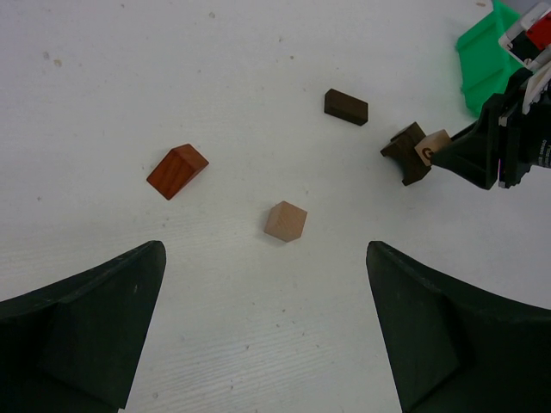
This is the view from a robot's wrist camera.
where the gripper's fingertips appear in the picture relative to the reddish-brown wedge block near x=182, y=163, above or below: below
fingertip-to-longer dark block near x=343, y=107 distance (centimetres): 34.4
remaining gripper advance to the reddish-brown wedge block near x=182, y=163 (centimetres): 16.5
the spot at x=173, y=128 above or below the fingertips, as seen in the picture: above
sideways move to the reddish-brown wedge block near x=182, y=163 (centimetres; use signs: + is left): 8.4
